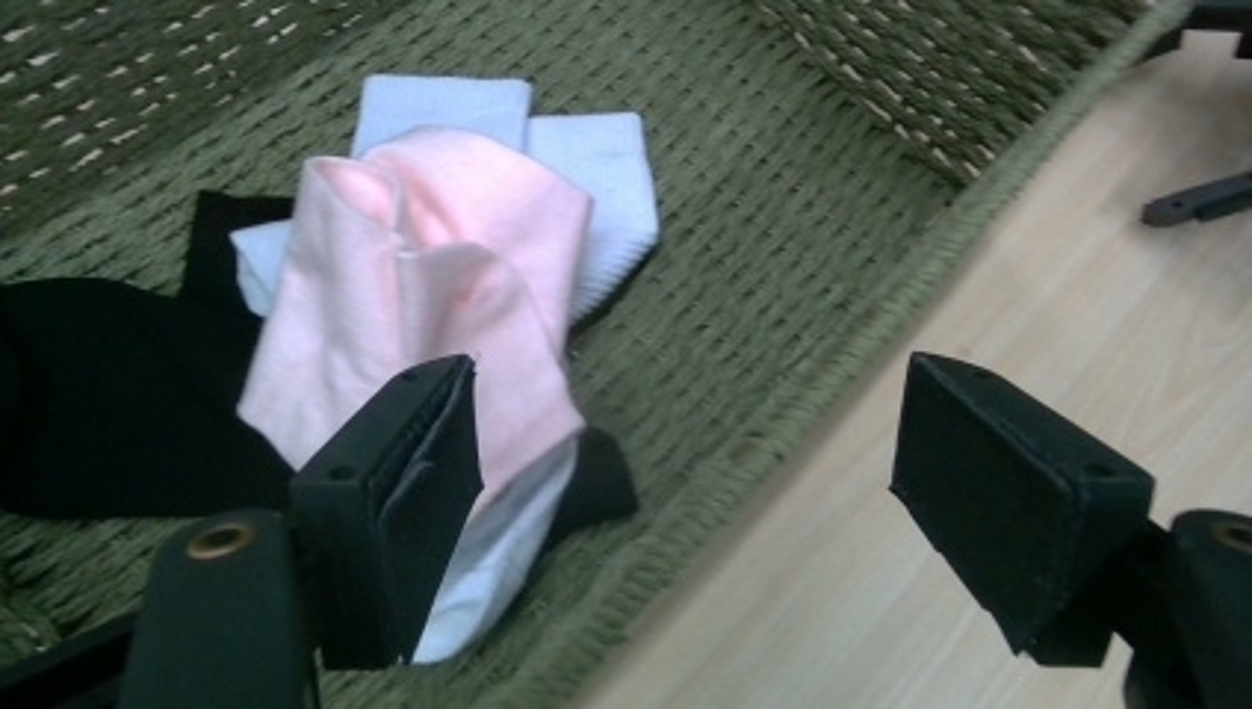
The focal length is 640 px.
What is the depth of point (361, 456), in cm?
7.0
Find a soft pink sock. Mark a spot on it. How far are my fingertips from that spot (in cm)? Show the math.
Where the fingertips would meet: pixel (681, 397), depth ≈ 11.4 cm
Soft pink sock: pixel (441, 225), depth ≈ 21.2 cm
Ahead = object depth − fingertip depth = 21.2 − 11.4 = 9.8 cm
Right of the fingertips ≈ -7.1 cm
Down from the fingertips ≈ -5.0 cm
Distance = √(ahead² + right² + down²) = √(9.8² + (-7.1)² + (-5.0)²) = 13.1 cm
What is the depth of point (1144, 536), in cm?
6.7
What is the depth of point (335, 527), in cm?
6.6
